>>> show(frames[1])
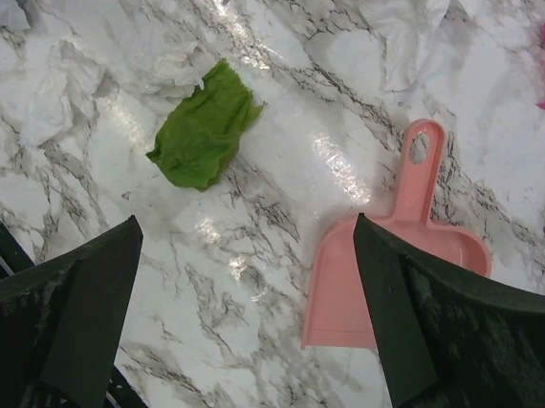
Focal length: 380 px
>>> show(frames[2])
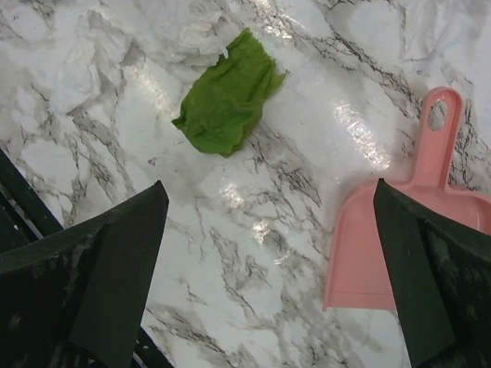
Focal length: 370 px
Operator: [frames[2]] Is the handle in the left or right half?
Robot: right
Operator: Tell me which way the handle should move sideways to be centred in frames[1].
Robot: left
